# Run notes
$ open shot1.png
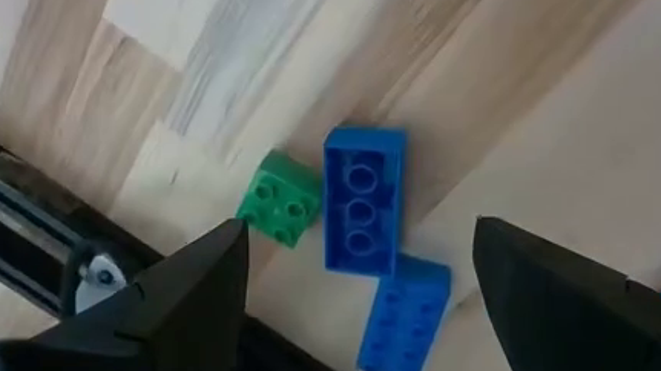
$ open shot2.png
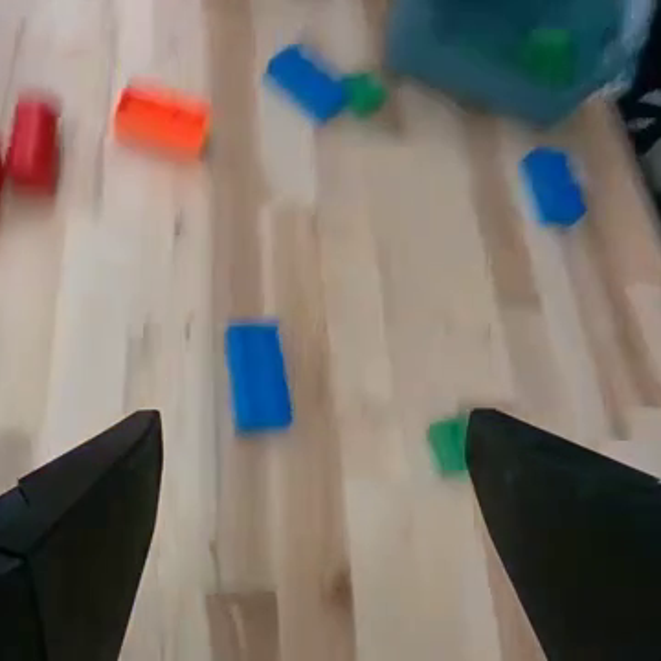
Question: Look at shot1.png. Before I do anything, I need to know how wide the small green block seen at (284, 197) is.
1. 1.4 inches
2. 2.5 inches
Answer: 1

